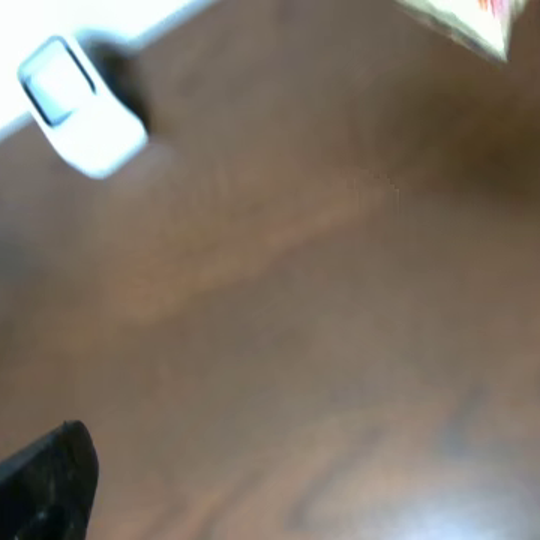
<question>Could you work out how far sideways the hand has to go to line up with the yellow snack bag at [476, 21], in metres? A rough figure will do. Tell me briefly.</question>
<answer>0.12 m right, roughly.</answer>
<question>How far past the fingertips, in the pointing direction, is the yellow snack bag, in metres? A rough figure will do. Tell me briefly.</question>
<answer>0.38 m.</answer>
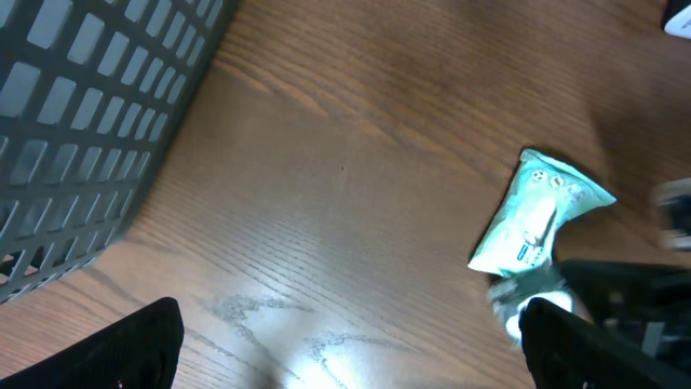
<question>Could you work out how far sideways the hand has to go to line up with the green packet at [553, 195], in metres? A rough figure will do. Tell me briefly.</question>
<answer>0.18 m right, roughly.</answer>
<question>How far past the fingertips, in the pointing direction, is the green packet at [553, 195], in metres? A rough figure will do. Tell me briefly.</question>
<answer>0.21 m.</answer>
